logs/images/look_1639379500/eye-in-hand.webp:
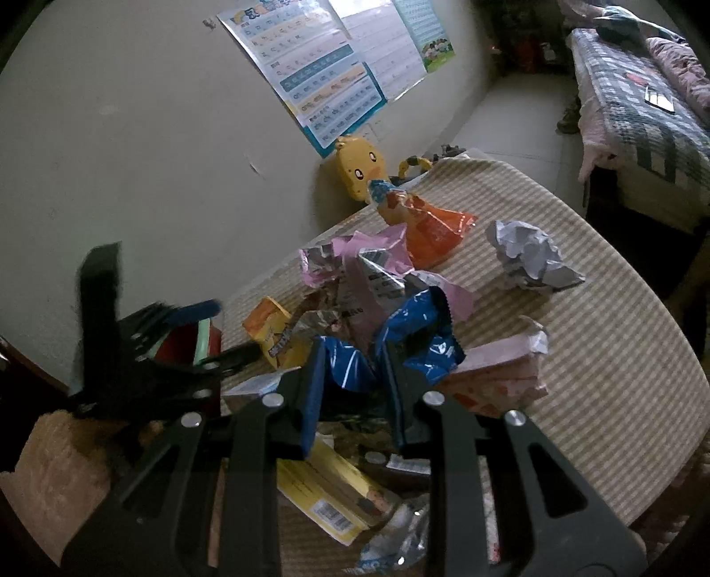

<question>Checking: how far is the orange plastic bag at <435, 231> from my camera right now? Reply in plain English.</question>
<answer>The distance from the camera to the orange plastic bag at <435, 231> is 29.4 cm.</answer>
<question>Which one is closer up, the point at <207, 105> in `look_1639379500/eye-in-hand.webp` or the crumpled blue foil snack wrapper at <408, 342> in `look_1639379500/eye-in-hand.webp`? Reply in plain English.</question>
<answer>Of the crumpled blue foil snack wrapper at <408, 342> in `look_1639379500/eye-in-hand.webp` and the point at <207, 105> in `look_1639379500/eye-in-hand.webp`, the one nearer the lens is the crumpled blue foil snack wrapper at <408, 342> in `look_1639379500/eye-in-hand.webp`.</answer>
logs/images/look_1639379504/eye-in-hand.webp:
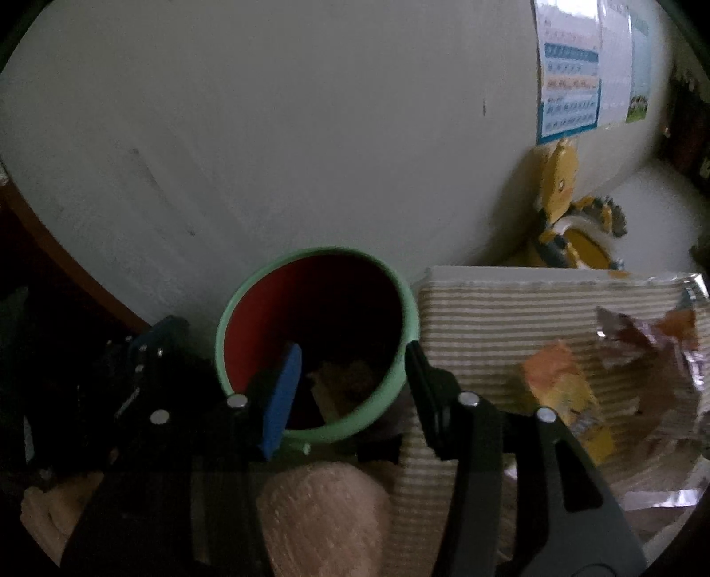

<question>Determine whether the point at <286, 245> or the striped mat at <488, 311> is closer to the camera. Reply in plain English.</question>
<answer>Of the striped mat at <488, 311> and the point at <286, 245>, the one nearer the lens is the striped mat at <488, 311>.</answer>
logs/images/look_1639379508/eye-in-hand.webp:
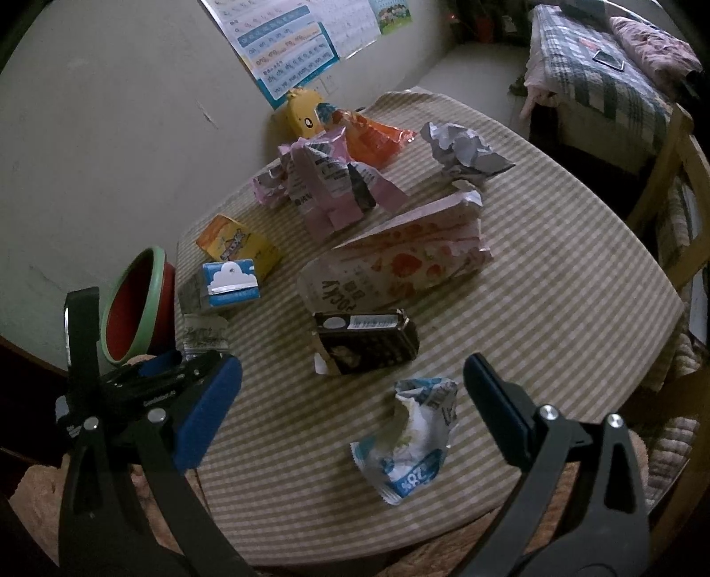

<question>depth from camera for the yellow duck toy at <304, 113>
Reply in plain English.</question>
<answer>The camera is separated from the yellow duck toy at <304, 113> by 72.8 cm.</answer>
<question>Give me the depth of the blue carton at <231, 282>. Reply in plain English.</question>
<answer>The range from the camera to the blue carton at <231, 282> is 20.6 cm.</answer>
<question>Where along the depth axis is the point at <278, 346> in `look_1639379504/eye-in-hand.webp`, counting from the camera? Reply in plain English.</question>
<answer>From the lens, the point at <278, 346> in `look_1639379504/eye-in-hand.webp` is about 41.5 cm away.</answer>
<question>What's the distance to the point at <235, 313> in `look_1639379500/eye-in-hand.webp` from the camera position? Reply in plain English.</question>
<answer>The distance from the camera to the point at <235, 313> in `look_1639379500/eye-in-hand.webp` comes out to 44.0 cm.</answer>
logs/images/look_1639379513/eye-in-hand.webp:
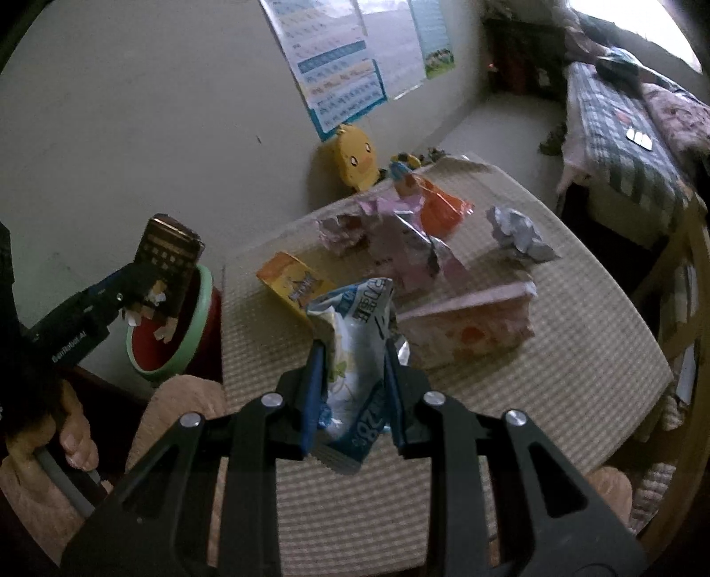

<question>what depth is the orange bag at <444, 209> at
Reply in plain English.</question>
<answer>The image puts the orange bag at <444, 209> at a depth of 35.3 cm.</answer>
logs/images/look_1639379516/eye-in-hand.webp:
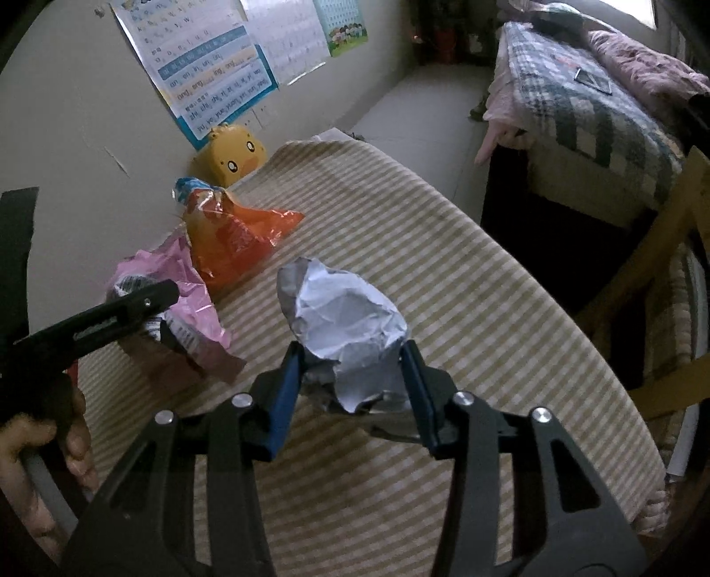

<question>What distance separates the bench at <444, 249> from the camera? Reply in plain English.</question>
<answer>The bench at <444, 249> appears at a camera distance of 19.4 cm.</answer>
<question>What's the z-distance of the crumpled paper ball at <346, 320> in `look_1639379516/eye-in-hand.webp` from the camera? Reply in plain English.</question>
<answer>In camera coordinates, the crumpled paper ball at <346, 320> in `look_1639379516/eye-in-hand.webp` has a depth of 11.1 cm.</answer>
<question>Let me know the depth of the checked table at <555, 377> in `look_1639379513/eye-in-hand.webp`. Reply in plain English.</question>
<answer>In camera coordinates, the checked table at <555, 377> in `look_1639379513/eye-in-hand.webp` has a depth of 21.2 cm.</answer>
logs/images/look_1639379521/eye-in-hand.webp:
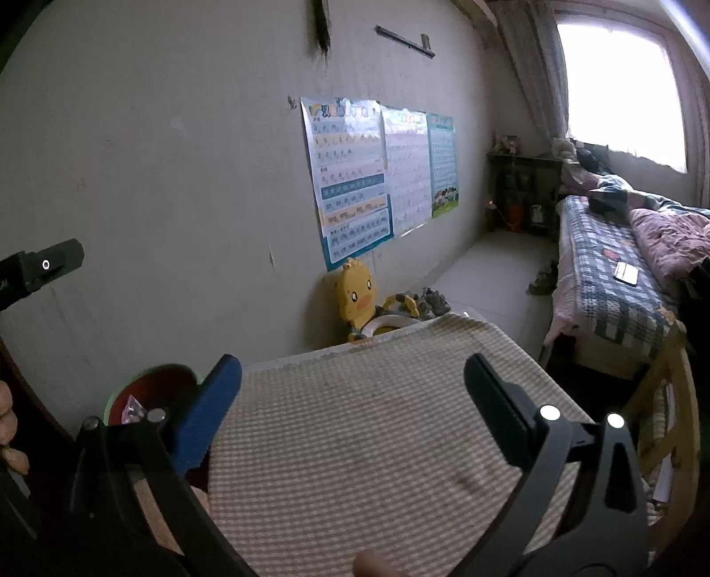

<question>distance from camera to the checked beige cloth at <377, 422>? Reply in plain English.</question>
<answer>The distance from the camera to the checked beige cloth at <377, 422> is 34.3 cm.</answer>
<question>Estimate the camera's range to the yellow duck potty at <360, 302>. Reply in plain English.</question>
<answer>The depth of the yellow duck potty at <360, 302> is 96.1 cm.</answer>
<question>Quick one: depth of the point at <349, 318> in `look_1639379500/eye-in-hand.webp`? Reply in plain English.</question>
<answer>Relative to the camera, the point at <349, 318> in `look_1639379500/eye-in-hand.webp` sits at a depth of 26.0 cm.</answer>
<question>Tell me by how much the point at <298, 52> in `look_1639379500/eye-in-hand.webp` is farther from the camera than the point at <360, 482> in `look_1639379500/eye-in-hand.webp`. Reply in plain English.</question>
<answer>The range offset of the point at <298, 52> in `look_1639379500/eye-in-hand.webp` beyond the point at <360, 482> in `look_1639379500/eye-in-hand.webp` is 42.8 cm.</answer>
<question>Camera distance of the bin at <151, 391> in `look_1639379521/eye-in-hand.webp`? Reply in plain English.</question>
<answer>As far as I can tell, the bin at <151, 391> in `look_1639379521/eye-in-hand.webp` is 42.4 cm from the camera.</answer>
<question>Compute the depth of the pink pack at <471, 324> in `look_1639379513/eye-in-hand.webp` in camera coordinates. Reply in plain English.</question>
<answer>The pink pack at <471, 324> in `look_1639379513/eye-in-hand.webp` has a depth from the camera of 24.1 cm.</answer>
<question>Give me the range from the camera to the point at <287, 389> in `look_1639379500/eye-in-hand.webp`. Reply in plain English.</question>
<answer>The distance from the camera to the point at <287, 389> in `look_1639379500/eye-in-hand.webp` is 8.8 cm.</answer>
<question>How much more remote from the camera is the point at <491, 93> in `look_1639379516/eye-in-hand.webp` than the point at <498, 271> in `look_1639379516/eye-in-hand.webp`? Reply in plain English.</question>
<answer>The additional distance from the camera to the point at <491, 93> in `look_1639379516/eye-in-hand.webp`, beyond the point at <498, 271> in `look_1639379516/eye-in-hand.webp`, is 20.9 cm.</answer>
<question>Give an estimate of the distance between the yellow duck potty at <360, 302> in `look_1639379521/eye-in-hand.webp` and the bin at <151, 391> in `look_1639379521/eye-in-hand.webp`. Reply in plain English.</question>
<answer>distance from the yellow duck potty at <360, 302> in `look_1639379521/eye-in-hand.webp` to the bin at <151, 391> in `look_1639379521/eye-in-hand.webp` is roughly 71.7 cm</answer>
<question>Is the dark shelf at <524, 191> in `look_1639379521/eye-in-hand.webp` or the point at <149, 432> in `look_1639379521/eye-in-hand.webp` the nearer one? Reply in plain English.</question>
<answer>Comparing the dark shelf at <524, 191> in `look_1639379521/eye-in-hand.webp` with the point at <149, 432> in `look_1639379521/eye-in-hand.webp`, the nearer to the camera is the point at <149, 432> in `look_1639379521/eye-in-hand.webp`.</answer>
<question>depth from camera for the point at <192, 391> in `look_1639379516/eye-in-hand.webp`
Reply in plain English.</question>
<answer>As far as I can tell, the point at <192, 391> in `look_1639379516/eye-in-hand.webp` is 18.2 cm from the camera.</answer>
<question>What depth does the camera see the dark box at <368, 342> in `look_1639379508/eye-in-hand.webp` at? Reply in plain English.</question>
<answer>The camera is separated from the dark box at <368, 342> in `look_1639379508/eye-in-hand.webp` by 18.6 cm.</answer>
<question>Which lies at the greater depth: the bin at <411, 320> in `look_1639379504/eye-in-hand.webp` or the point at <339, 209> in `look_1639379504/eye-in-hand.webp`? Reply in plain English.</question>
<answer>Of the pair the bin at <411, 320> in `look_1639379504/eye-in-hand.webp` and the point at <339, 209> in `look_1639379504/eye-in-hand.webp`, the one farther out is the point at <339, 209> in `look_1639379504/eye-in-hand.webp`.</answer>
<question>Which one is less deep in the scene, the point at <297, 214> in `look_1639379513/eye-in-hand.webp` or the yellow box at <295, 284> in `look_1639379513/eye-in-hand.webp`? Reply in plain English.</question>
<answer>Of the yellow box at <295, 284> in `look_1639379513/eye-in-hand.webp` and the point at <297, 214> in `look_1639379513/eye-in-hand.webp`, the one nearer the lens is the yellow box at <295, 284> in `look_1639379513/eye-in-hand.webp`.</answer>
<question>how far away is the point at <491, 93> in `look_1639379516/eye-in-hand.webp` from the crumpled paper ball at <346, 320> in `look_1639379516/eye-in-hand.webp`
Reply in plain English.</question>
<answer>A string stretched from the crumpled paper ball at <346, 320> in `look_1639379516/eye-in-hand.webp` to the point at <491, 93> in `look_1639379516/eye-in-hand.webp` would measure 53.3 cm.</answer>
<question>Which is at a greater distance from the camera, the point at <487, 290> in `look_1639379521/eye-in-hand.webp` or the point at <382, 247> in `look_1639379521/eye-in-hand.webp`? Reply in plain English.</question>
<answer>Of the point at <487, 290> in `look_1639379521/eye-in-hand.webp` and the point at <382, 247> in `look_1639379521/eye-in-hand.webp`, the more distant from the viewpoint is the point at <487, 290> in `look_1639379521/eye-in-hand.webp`.</answer>
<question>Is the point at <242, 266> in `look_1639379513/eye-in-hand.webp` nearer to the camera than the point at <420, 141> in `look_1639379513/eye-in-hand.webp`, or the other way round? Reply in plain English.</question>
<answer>Weighing the point at <420, 141> in `look_1639379513/eye-in-hand.webp` against the point at <242, 266> in `look_1639379513/eye-in-hand.webp` for camera distance, the nearer is the point at <242, 266> in `look_1639379513/eye-in-hand.webp`.</answer>
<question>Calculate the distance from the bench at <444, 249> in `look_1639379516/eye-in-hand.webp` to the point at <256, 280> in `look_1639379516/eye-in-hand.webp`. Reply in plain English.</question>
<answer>Straight-line distance, the bench at <444, 249> in `look_1639379516/eye-in-hand.webp` to the point at <256, 280> in `look_1639379516/eye-in-hand.webp`: 15.4 cm.</answer>
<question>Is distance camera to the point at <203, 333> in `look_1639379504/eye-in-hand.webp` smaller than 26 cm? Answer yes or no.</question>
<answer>No.</answer>
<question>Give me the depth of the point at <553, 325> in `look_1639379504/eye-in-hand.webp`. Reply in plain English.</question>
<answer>The camera sees the point at <553, 325> in `look_1639379504/eye-in-hand.webp` at a depth of 23.7 cm.</answer>
